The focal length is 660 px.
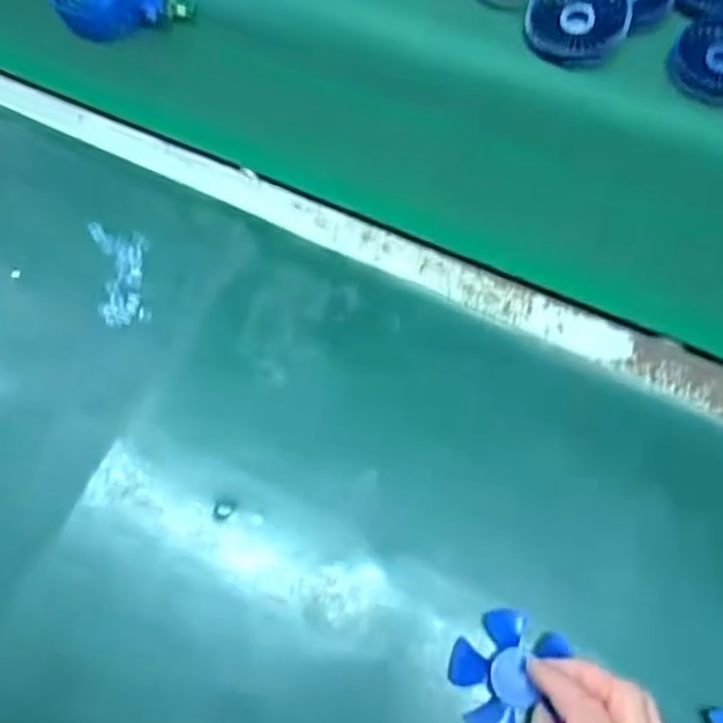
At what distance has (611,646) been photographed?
1.391 ft

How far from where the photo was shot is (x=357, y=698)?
385mm

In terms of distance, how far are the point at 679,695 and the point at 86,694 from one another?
14.03 inches

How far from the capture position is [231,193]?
1.754ft

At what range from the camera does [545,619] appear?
0.43 m

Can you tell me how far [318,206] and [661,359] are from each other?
0.28m

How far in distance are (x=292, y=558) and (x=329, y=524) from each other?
3.2 centimetres

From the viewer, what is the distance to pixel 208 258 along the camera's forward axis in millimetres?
507

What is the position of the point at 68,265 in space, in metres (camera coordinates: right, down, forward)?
(-0.219, -0.072, 0.495)

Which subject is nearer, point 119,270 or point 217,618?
point 217,618

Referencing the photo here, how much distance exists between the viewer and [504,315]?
1.611 feet

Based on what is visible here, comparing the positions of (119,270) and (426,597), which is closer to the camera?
(426,597)

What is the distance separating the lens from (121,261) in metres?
0.50

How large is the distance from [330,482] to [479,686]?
0.15 m

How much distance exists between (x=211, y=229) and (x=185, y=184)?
0.05 meters

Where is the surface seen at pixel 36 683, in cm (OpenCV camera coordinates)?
(-19.4, 19.2, 39.2)

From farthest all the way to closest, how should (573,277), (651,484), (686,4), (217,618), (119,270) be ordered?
1. (573,277)
2. (686,4)
3. (119,270)
4. (651,484)
5. (217,618)

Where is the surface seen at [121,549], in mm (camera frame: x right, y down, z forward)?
(-154, 120, 423)

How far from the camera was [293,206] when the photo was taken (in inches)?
20.95

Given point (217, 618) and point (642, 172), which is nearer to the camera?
point (217, 618)

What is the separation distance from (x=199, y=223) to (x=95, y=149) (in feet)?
0.37

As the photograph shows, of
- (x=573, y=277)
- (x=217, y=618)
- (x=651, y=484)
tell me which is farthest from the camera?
(x=573, y=277)

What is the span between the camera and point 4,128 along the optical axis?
551mm
